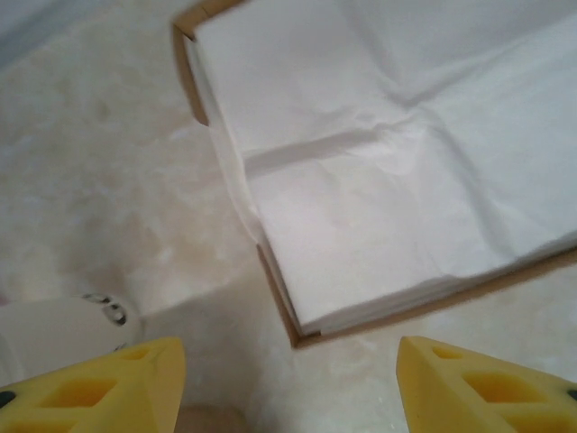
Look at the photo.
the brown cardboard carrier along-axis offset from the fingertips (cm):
7.7
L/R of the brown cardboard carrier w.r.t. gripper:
right
